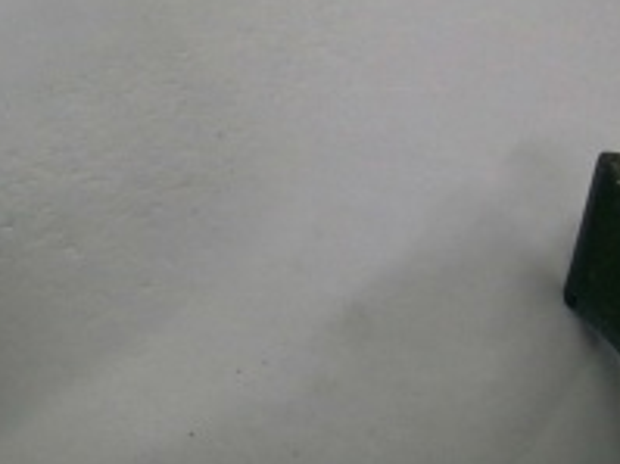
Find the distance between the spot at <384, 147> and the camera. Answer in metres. 0.111 metres
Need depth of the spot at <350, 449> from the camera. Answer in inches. 3.7 inches
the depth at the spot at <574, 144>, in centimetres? 11.7 centimetres
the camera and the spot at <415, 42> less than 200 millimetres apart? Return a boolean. True
